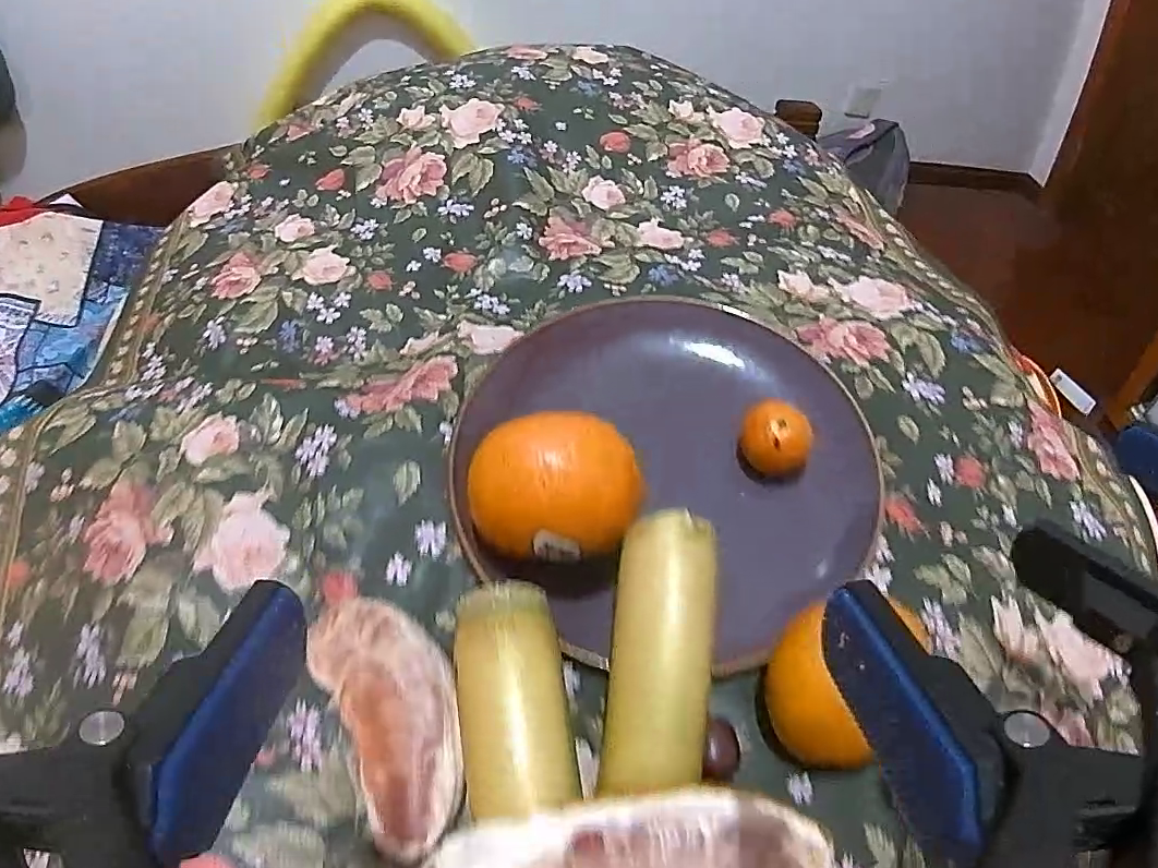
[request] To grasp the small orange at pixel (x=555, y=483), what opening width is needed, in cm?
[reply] About 6.5 cm.
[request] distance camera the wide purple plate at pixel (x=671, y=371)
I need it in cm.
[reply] About 33.3 cm.
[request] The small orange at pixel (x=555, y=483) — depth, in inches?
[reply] About 9.1 in.
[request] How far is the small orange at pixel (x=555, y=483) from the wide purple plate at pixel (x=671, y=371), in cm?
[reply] About 12.5 cm.
